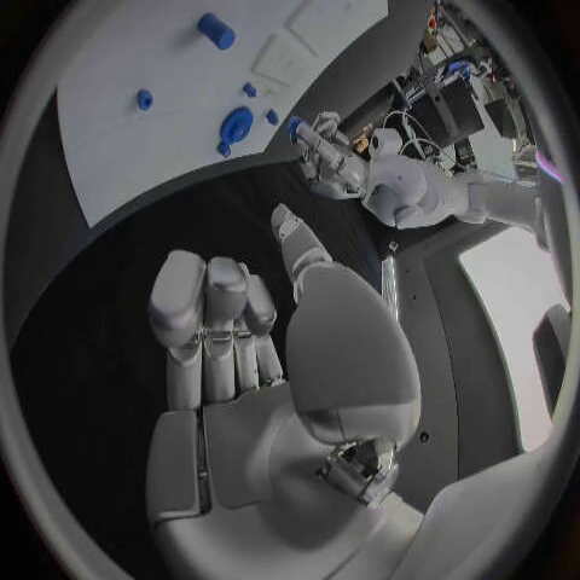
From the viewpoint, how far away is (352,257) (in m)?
1.717

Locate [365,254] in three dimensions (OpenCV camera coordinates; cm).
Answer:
(110.5, -39.1, 206.6)

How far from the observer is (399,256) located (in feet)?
7.713

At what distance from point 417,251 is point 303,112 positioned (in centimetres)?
268.9

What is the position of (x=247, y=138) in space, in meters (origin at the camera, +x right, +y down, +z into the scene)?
(-0.077, -0.244, 0.268)

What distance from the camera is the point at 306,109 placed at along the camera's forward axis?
0.305 metres

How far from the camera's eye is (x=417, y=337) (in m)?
1.294

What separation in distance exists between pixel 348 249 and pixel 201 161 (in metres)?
1.712

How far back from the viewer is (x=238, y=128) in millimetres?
201

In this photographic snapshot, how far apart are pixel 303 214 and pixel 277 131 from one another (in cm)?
98.1

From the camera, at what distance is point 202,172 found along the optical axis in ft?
0.855

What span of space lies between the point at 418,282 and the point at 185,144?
7.939ft

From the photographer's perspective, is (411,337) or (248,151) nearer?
(248,151)

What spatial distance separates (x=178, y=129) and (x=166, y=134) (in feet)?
0.057

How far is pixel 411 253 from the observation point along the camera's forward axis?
2165 mm

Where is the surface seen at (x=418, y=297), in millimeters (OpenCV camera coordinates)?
(1598, 78, 1565)

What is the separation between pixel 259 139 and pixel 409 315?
1973 mm

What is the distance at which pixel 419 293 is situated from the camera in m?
1.586

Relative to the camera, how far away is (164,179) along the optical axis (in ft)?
0.629
